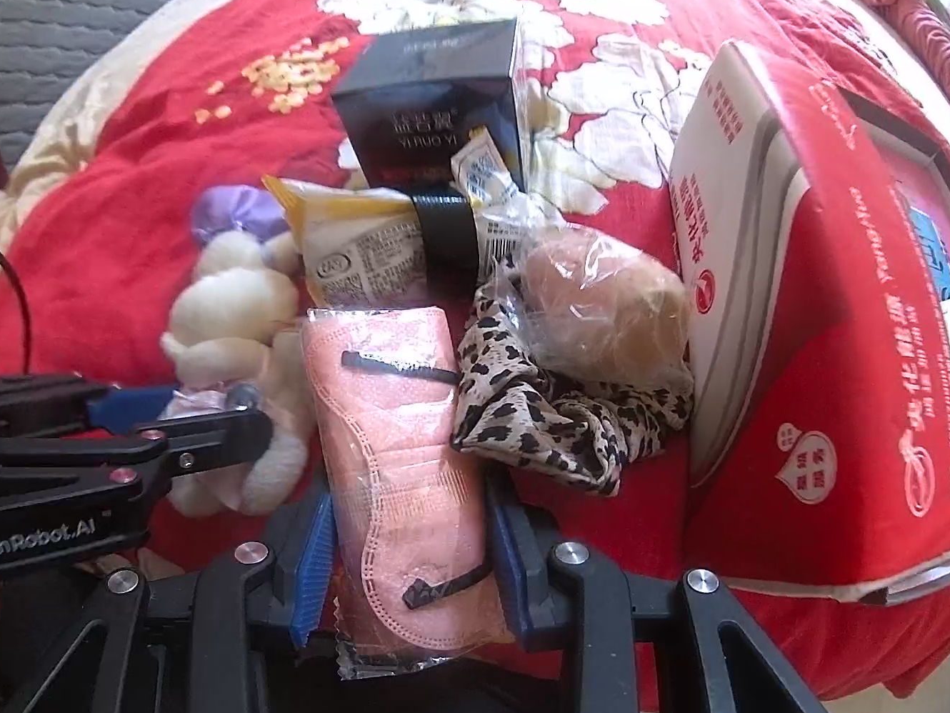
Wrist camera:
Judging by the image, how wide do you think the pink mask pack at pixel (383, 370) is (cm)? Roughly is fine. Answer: 4 cm
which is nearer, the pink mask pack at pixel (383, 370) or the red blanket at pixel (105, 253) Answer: the pink mask pack
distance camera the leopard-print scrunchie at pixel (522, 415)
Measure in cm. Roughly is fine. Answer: 10 cm
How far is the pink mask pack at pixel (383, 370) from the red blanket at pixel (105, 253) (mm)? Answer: 238 mm
